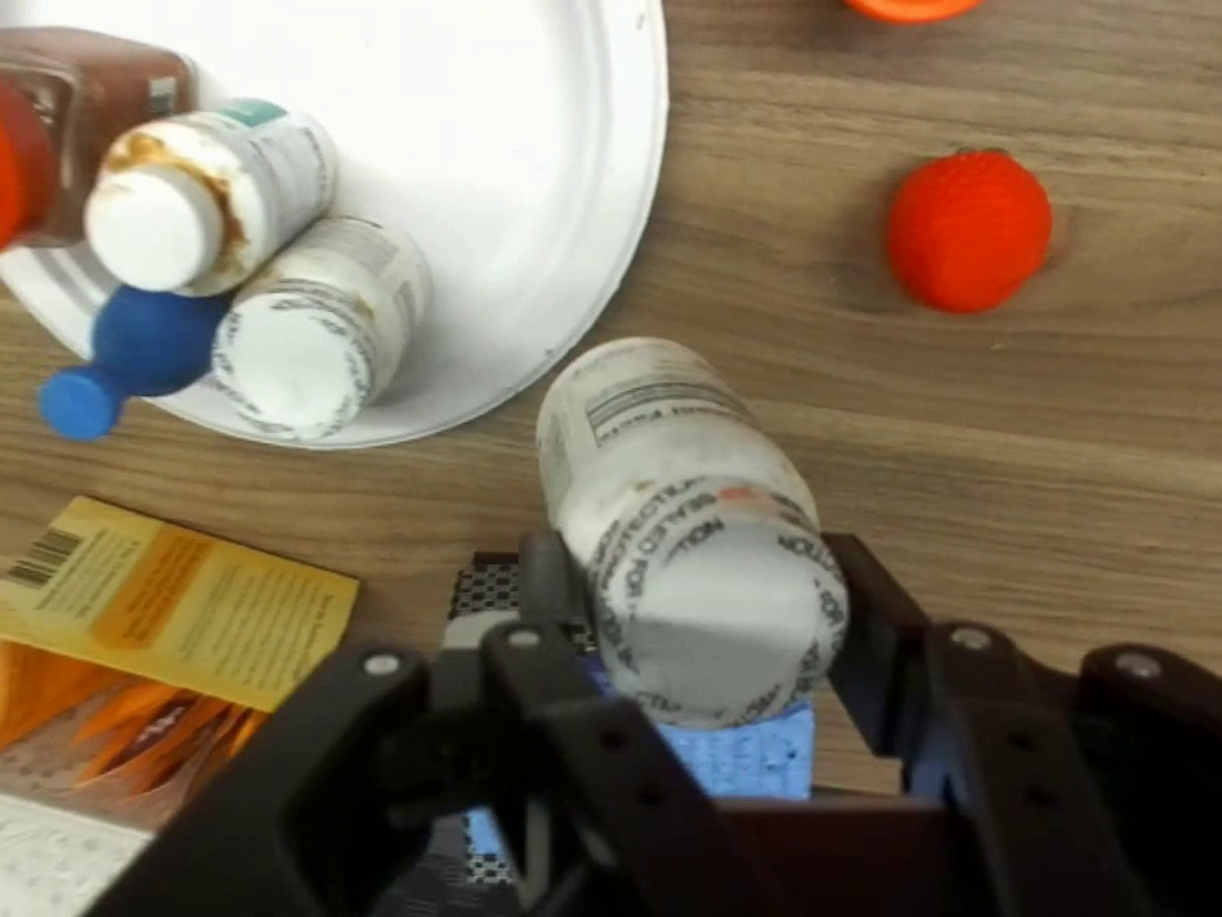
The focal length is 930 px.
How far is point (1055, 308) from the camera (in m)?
0.302
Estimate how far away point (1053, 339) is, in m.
0.306
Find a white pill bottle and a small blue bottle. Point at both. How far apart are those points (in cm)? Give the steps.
White pill bottle: pixel (665, 427), depth ≈ 16.3 cm
Small blue bottle: pixel (149, 340), depth ≈ 23.2 cm
Offset across the image ≈ 12.0 cm
Depth offset = 23.2 - 16.3 = 6.9 cm
Total distance = √(offset across the image² + depth offset²) = √(12.0² + 6.9²) = 13.8 cm
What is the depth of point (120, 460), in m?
0.345
